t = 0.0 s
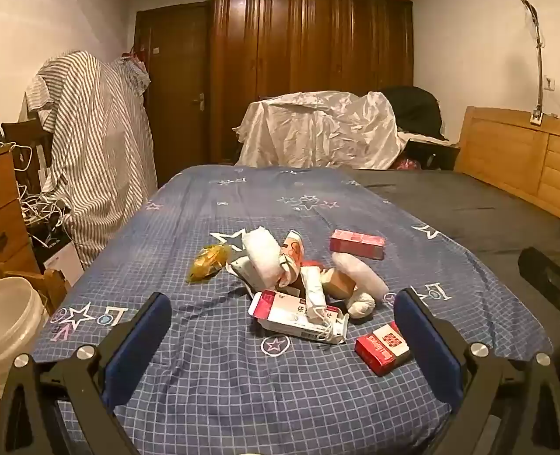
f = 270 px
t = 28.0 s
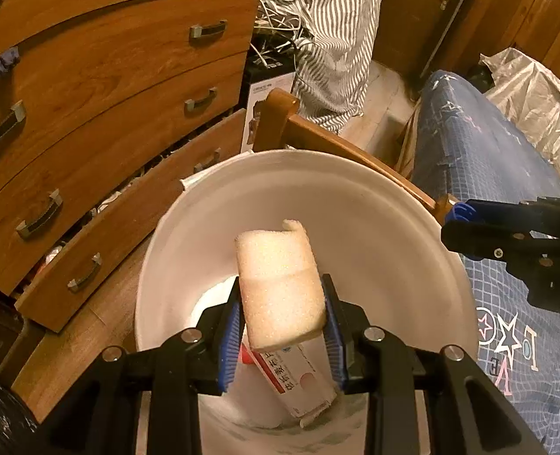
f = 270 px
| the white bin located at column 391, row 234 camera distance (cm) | 22.8 |
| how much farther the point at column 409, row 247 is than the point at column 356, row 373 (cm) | 15.2 |
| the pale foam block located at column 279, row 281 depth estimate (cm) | 10.9 |
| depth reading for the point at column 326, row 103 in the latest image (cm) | 103.2 |
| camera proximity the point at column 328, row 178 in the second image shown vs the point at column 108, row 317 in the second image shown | point at column 328, row 178 in the second image shown |
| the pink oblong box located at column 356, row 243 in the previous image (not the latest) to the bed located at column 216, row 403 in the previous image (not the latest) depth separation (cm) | 34.5 |
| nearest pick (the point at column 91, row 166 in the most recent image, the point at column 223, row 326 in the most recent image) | point at column 223, row 326 in the most recent image |
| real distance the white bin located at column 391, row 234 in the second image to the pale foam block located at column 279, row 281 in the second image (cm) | 15.6 |
